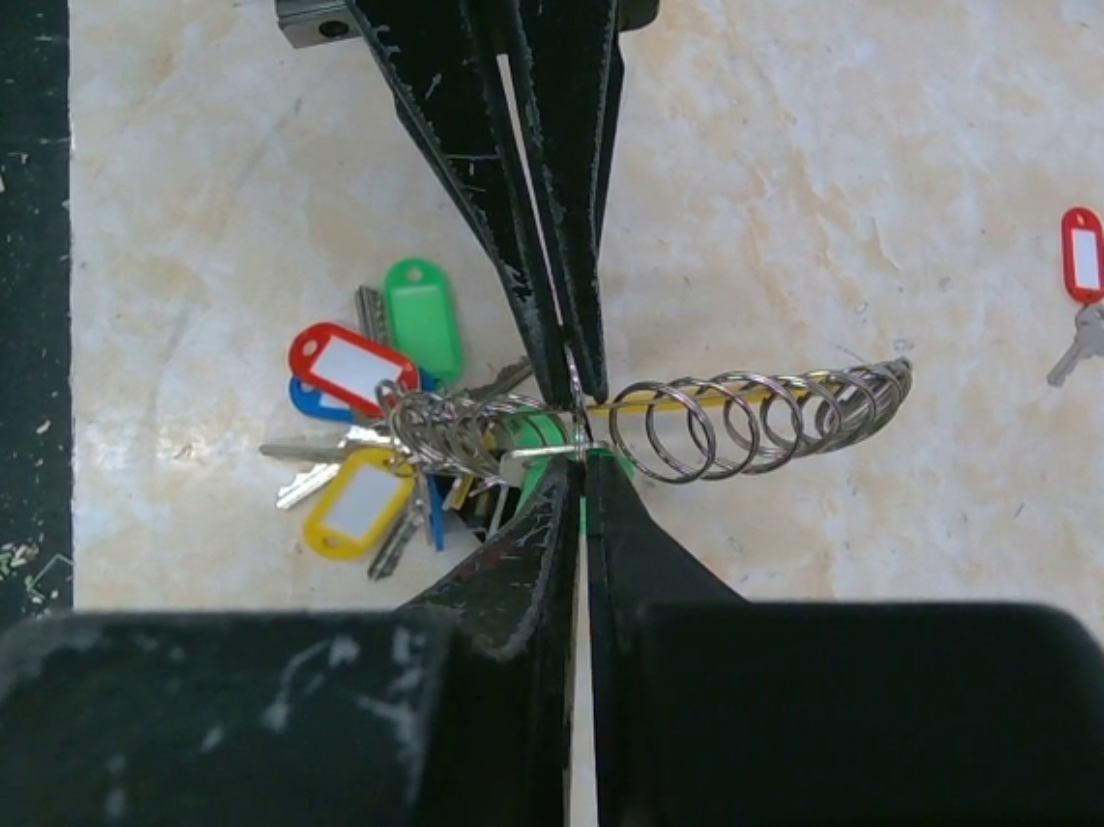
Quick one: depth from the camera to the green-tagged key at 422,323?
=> 262 millimetres.
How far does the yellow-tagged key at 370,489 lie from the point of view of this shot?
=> The depth is 250 millimetres.
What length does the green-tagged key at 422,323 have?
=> Looks like 42 millimetres.
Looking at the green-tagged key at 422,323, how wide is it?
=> Maybe 22 millimetres.
